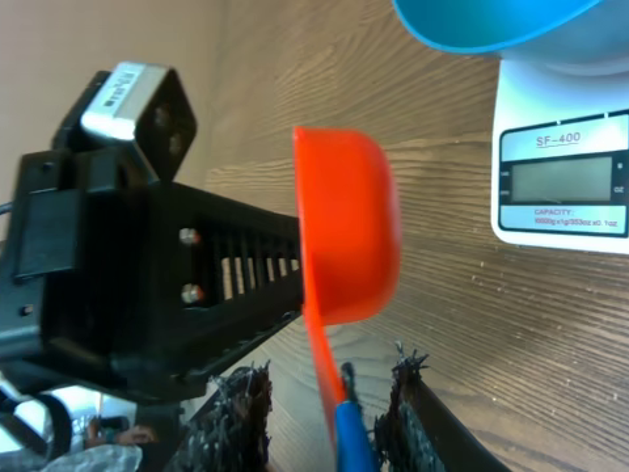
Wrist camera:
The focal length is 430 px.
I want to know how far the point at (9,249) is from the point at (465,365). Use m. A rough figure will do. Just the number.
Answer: 0.25
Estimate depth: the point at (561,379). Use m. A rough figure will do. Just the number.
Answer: 0.21
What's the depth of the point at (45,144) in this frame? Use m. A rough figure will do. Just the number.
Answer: 0.71
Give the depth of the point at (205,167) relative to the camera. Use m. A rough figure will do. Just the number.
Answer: 0.85
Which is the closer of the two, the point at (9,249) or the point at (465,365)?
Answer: point at (9,249)
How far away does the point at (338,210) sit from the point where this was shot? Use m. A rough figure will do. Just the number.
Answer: 0.11
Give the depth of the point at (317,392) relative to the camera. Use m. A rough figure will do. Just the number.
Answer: 0.41
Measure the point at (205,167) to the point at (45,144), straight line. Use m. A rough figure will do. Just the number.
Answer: 0.27
